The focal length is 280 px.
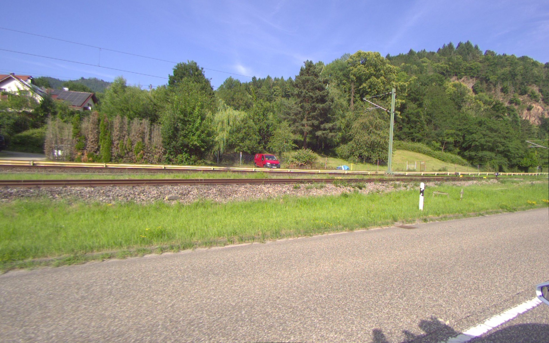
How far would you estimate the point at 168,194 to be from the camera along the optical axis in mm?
9505

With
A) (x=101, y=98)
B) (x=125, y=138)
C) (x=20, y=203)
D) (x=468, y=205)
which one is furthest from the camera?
(x=101, y=98)

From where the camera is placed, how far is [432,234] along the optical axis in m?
7.12

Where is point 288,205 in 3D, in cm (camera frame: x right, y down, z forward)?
(44, 115, 1067)

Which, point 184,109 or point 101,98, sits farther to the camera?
point 101,98

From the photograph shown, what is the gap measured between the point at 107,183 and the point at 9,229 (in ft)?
15.3

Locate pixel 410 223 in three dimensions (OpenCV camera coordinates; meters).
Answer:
(4.14, 1.48, 8.73)

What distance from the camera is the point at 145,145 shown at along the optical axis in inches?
984

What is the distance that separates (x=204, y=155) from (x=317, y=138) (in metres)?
36.8

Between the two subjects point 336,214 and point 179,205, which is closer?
point 336,214

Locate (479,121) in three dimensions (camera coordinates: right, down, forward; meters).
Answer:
(52.99, -12.96, 73.53)

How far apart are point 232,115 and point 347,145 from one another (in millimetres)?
25172

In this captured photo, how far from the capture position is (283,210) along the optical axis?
9193 millimetres

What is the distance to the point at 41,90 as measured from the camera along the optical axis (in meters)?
40.7

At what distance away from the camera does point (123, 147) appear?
78.5 feet

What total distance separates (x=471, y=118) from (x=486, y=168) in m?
15.9

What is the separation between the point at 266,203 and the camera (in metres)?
10.1

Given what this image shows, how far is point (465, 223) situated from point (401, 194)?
6104 millimetres

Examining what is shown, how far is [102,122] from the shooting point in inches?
909

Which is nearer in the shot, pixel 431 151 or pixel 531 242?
pixel 531 242

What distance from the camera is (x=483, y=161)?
6547 centimetres

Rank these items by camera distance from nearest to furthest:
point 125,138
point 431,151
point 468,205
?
point 468,205
point 125,138
point 431,151

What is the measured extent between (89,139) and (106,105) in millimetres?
20367
